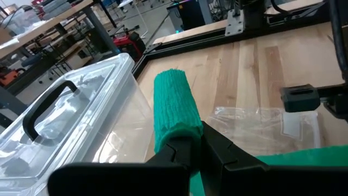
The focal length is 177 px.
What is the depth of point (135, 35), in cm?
249.6
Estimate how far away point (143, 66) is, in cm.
63.4
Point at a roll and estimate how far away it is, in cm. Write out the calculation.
Location: (173, 106)
Edges: (153, 111), (197, 109)
Apparent size = √((197 − 153)² + (111 − 109)²) = 44 px
Real size ≈ 2.6 cm
Depth = focal length × real size ÷ apparent size = 177 × 2.6 ÷ 44 = 10.5 cm
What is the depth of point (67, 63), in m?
2.217
